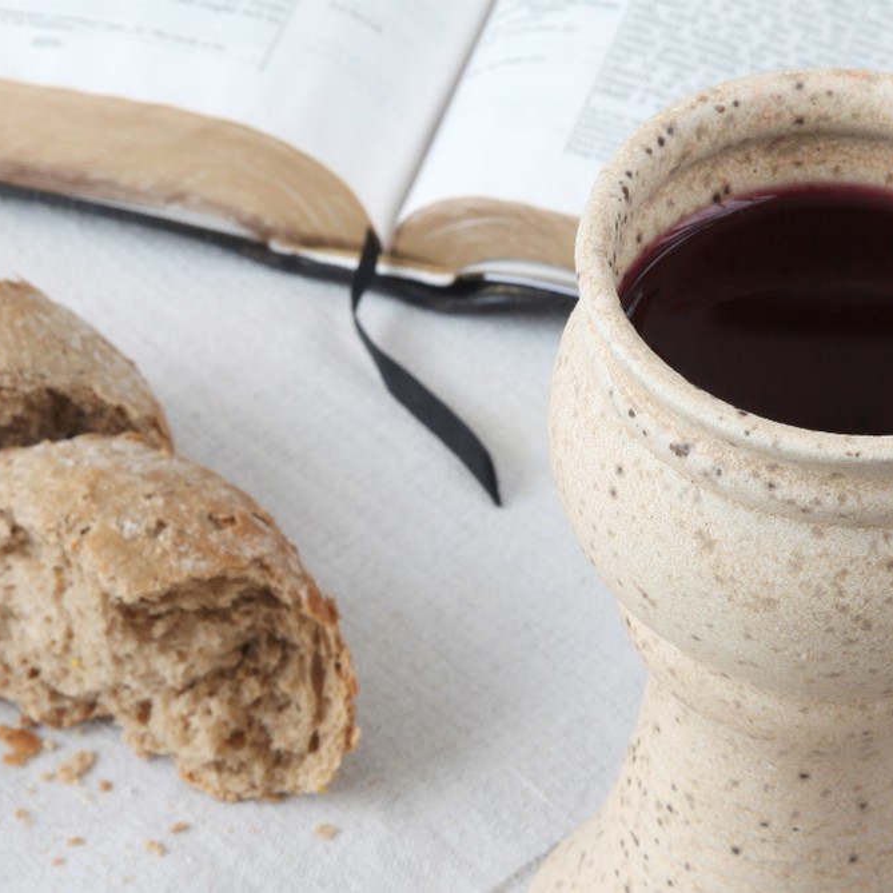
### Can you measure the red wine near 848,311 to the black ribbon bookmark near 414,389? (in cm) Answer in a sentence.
It's about 18.8 cm.

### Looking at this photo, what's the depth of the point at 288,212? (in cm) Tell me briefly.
About 56.5 cm from the camera.

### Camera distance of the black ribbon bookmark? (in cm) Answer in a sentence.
That's 54.9 cm.

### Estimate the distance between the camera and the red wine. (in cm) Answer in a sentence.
It's about 37.1 cm away.

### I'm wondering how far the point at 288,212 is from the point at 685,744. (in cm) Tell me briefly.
19.9 cm or so.

